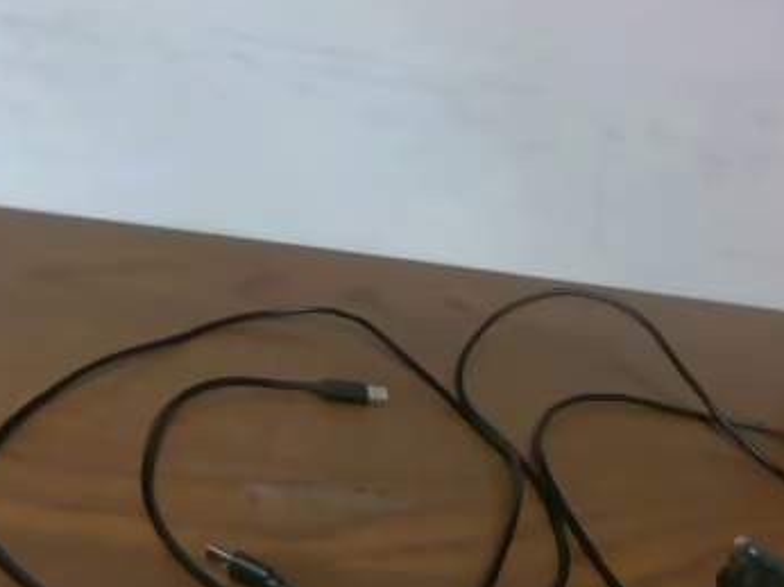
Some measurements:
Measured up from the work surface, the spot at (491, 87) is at 14.6 centimetres.
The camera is 24.4 centimetres above the work surface.
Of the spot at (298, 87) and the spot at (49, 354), the spot at (298, 87) is higher.
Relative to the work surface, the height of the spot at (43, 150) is 5.0 centimetres.
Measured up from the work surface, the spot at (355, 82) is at 13.4 centimetres.
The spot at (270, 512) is 0.0 centimetres above the work surface.
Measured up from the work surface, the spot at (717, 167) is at 11.5 centimetres.
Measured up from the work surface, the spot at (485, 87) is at 14.5 centimetres.
